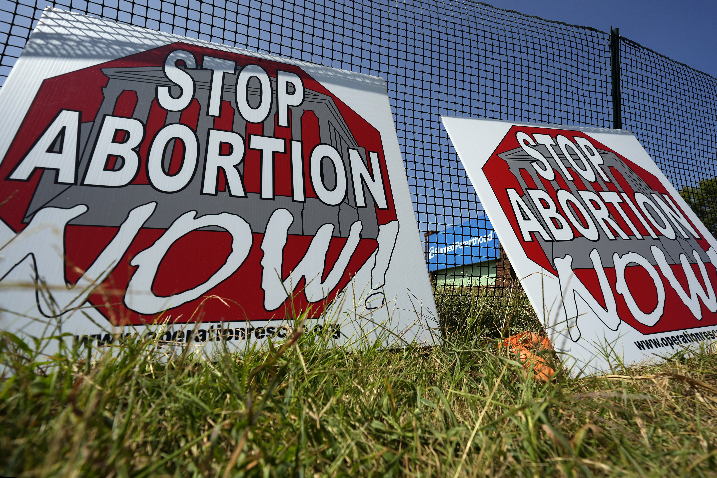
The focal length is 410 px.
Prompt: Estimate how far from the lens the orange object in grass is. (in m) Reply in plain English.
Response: About 0.90 m from the camera.

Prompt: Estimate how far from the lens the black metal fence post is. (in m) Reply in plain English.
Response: About 1.86 m from the camera.

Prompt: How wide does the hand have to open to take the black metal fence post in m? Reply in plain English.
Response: About 0.04 m across.

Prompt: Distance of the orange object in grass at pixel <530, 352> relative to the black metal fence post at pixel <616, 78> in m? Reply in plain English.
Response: Looks like 1.59 m.

